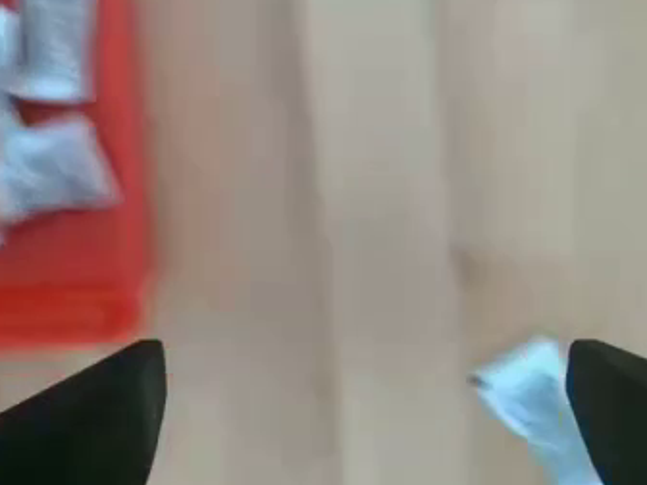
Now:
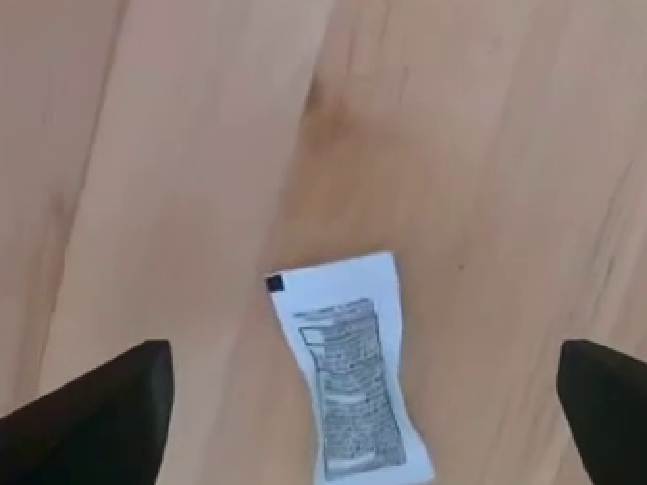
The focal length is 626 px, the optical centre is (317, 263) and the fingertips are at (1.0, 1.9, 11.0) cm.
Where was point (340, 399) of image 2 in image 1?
[553, 446]
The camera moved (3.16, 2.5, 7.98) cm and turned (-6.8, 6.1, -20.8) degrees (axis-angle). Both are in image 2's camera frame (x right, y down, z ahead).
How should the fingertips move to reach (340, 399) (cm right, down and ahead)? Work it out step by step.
Same point in image 1: (553, 446)
Lens distortion: small
Corrected for the turn = (553, 446) rotated by (6.8, -6.1, 20.8) degrees = (413, 421)
Parallax in x = 413 - 340 = 73 px
Pixels from centre = 413 - 317 = 96 px
Depth = (focal length · move right - pixels from centre · move ahead) / parallax = (626 · 3.16 - 96 · 7.98) / 73 = (1978.16 - 766.08) / 73 = 1212.08 / 73 = 16.6 cm
Right of the camera = (x - centre x) · depth / focal length = (340 - 317) · 16.6 / 626 = 0.6 cm
Down from the camera = (y - centre y) · depth / focal length = (399 - 263) · 16.6 / 626 = 3.6 cm
Offset = (right, down, depth) - fingertips = (0.6, 3.6, 16.6) - (1.0, 1.9, 11.0) = (-0.4, 1.7, 5.6) cm
Between the fingers? no
